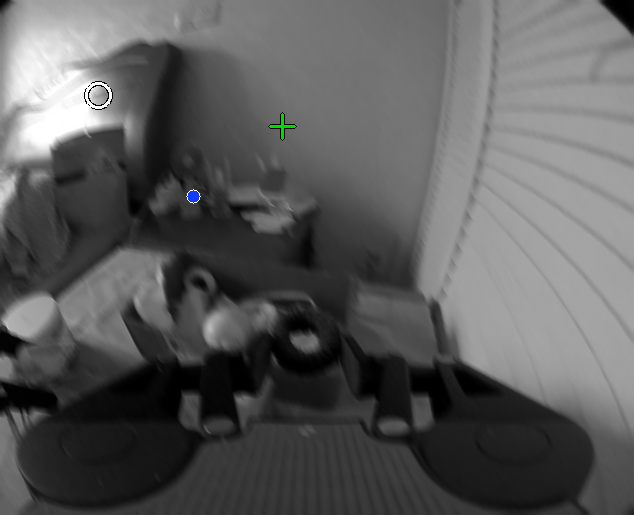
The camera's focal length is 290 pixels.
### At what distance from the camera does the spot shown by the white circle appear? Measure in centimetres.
~76.4 centimeters.

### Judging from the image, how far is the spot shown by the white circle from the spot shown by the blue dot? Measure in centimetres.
~66.0 centimeters.

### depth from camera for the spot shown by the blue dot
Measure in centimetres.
~77.6 centimeters.

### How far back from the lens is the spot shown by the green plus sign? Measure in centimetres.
~84.3 centimeters.

